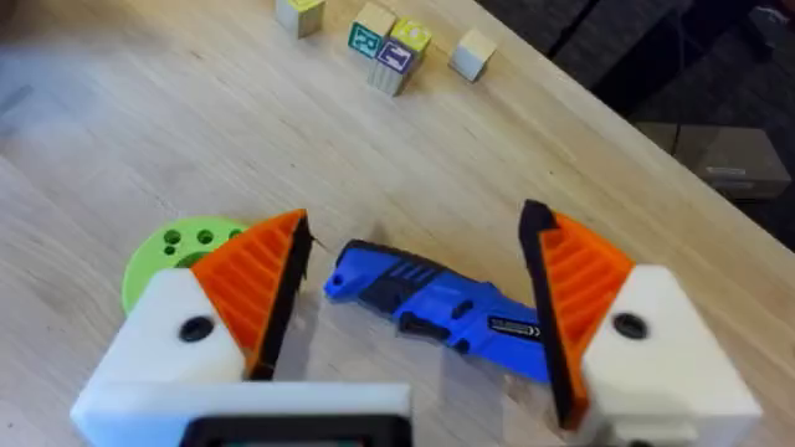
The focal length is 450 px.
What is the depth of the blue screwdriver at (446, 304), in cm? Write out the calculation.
Actual span ≈ 4.6 cm
Endpoints: (434, 339), (458, 273)
Apparent span = sqrt((458 - 434)^2 + (339 - 273)^2) = 70 px
Distance = focal length * actual span / apparent span = 450 * 4.6 / 70 = 29.6 cm
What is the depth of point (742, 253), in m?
0.44
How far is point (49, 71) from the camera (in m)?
0.32
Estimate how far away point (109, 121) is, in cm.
32.1
